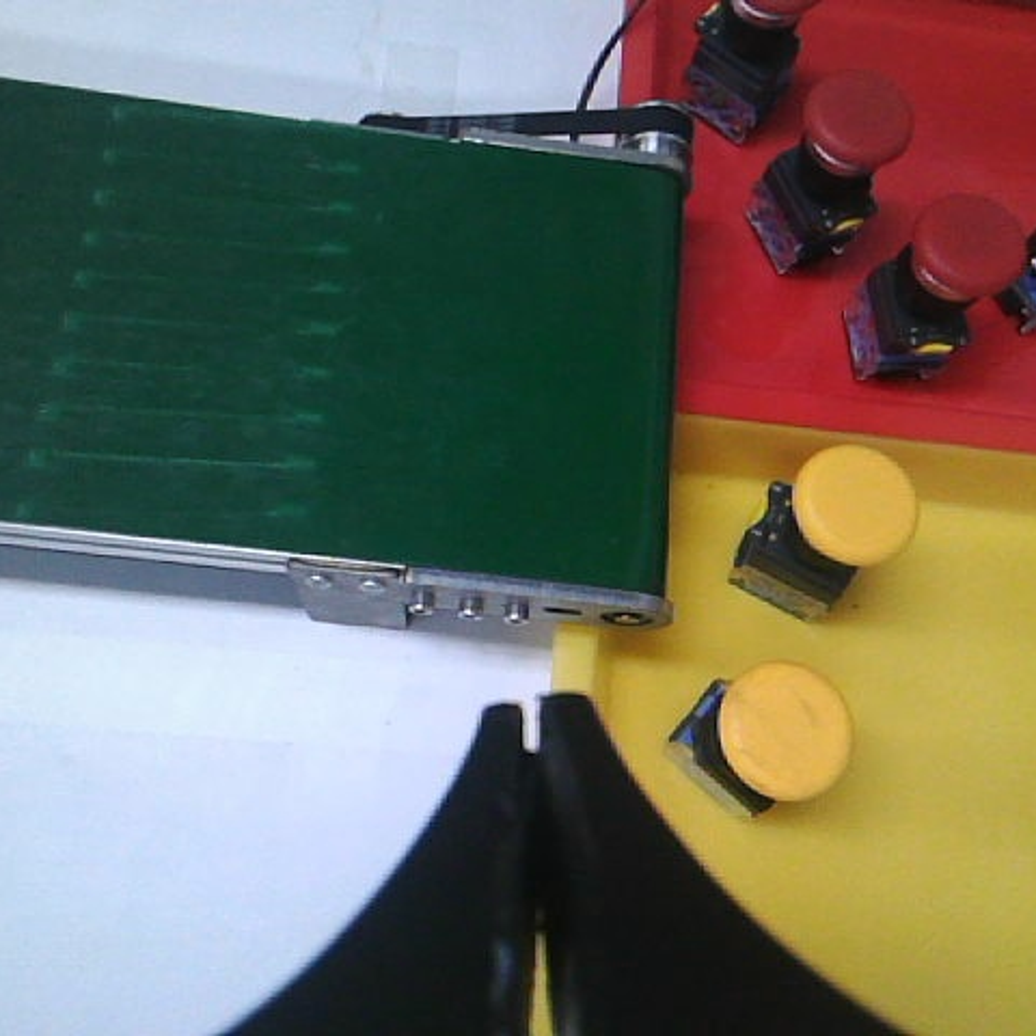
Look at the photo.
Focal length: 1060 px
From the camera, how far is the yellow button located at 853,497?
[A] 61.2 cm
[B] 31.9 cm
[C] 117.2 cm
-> [B] 31.9 cm
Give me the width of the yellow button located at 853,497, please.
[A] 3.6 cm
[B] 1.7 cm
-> [A] 3.6 cm
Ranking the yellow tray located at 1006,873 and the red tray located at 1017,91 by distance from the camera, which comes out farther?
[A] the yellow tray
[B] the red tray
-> [B] the red tray
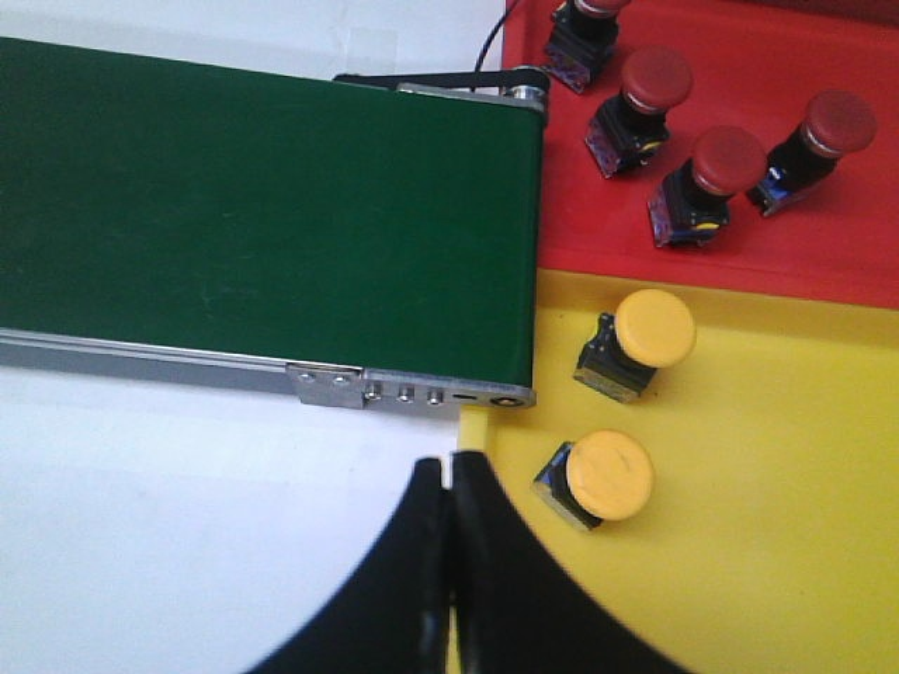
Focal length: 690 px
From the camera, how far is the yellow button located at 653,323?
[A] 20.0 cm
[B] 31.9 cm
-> [B] 31.9 cm
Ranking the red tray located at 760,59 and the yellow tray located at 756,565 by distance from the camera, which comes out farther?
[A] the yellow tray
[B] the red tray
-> [B] the red tray
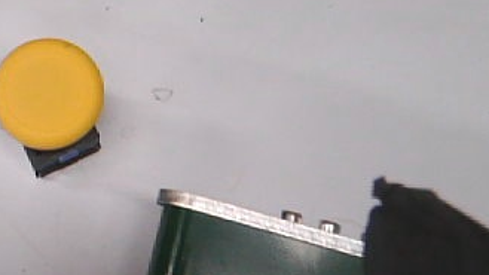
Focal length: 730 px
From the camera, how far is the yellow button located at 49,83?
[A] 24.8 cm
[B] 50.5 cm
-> [A] 24.8 cm
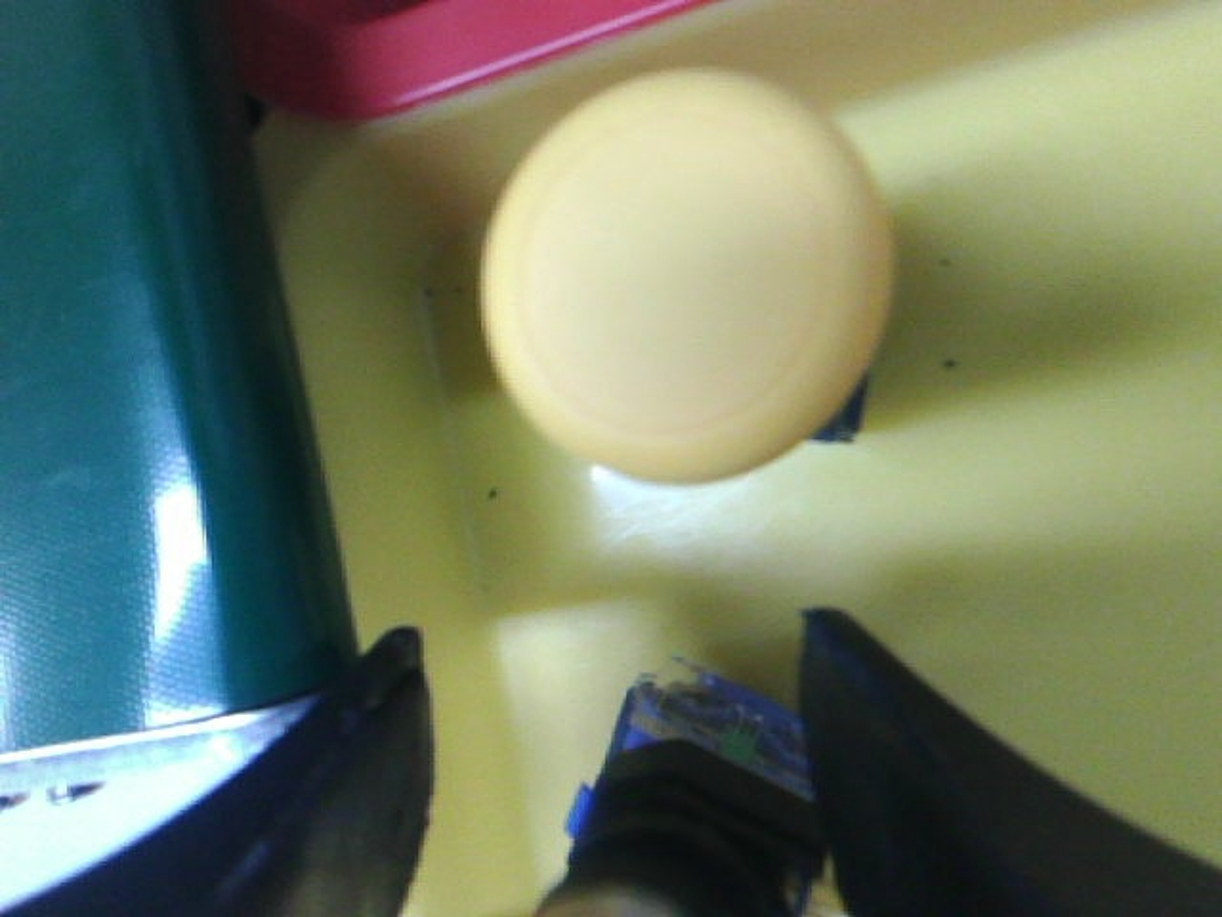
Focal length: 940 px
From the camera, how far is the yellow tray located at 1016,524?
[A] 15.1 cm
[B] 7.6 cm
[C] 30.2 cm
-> [A] 15.1 cm
